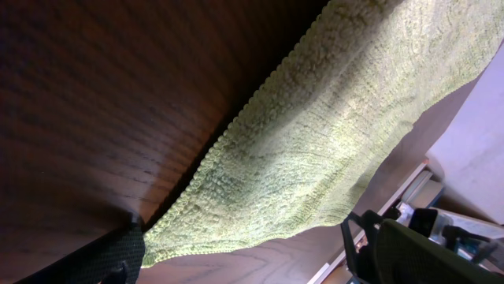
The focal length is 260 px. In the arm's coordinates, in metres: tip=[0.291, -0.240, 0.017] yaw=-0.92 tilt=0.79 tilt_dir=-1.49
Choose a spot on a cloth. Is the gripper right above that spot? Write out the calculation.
Cloth: pixel (386, 54)
Going straight down, the gripper lands at: (220, 195)
Error right in the image ~ 0.113 m
Error up in the image ~ 0.022 m
Image right, in the arm's axes = (cos(yaw), sin(yaw)) = (cos(-0.92), sin(-0.92)) = (0.606, -0.796)
Image up, in the arm's axes = (-sin(yaw), cos(yaw)) = (0.796, 0.606)
Move = error right * image right + error up * image up = 0.113 * (0.606, -0.796) + 0.022 * (0.796, 0.606) = (0.086, -0.077) m
New position = tip + move = (0.291, -0.240) + (0.086, -0.077) = (0.377, -0.317) m
Length of the move = sqrt(0.086**2 + (-0.077)**2) = 0.115 m
Lined up (within 0.02 m)? 0.115 >= 0.02, so no
